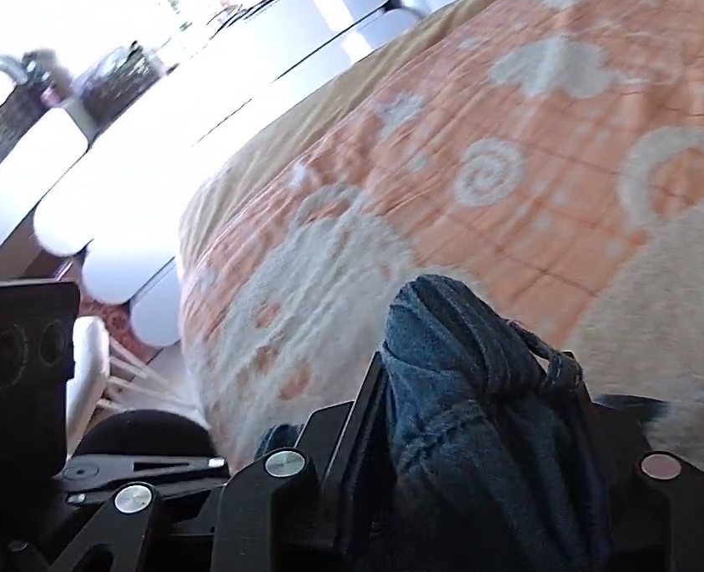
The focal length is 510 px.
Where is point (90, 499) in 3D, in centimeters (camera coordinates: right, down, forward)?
(-10.0, 7.8, 16.0)

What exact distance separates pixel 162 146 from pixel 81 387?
0.74 m

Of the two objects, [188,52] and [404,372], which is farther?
[188,52]

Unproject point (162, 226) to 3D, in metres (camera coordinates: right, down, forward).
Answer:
(-0.521, -0.150, 1.326)

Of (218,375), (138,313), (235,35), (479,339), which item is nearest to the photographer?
(479,339)

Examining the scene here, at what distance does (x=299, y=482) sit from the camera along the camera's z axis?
0.08 metres

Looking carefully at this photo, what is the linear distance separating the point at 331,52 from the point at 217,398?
1.14 m

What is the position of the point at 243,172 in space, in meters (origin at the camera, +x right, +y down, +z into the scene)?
(-0.145, -0.144, 0.650)

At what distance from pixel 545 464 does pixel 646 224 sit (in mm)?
216

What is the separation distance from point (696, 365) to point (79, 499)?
257 mm

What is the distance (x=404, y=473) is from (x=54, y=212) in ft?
4.42

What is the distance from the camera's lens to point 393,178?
425 mm

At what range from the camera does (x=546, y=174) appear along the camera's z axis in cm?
32.0

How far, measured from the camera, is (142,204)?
1279 mm

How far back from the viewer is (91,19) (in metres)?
1.32

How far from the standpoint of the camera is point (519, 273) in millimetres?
282

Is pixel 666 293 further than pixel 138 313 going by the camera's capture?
No

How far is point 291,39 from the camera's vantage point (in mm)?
1238

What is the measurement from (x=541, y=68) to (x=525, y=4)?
200 millimetres

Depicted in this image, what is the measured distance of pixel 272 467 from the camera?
3.21 inches

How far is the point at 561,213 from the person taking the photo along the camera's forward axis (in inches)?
11.56

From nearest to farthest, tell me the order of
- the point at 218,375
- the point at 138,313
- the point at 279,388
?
the point at 279,388 → the point at 218,375 → the point at 138,313

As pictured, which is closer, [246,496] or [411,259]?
[246,496]
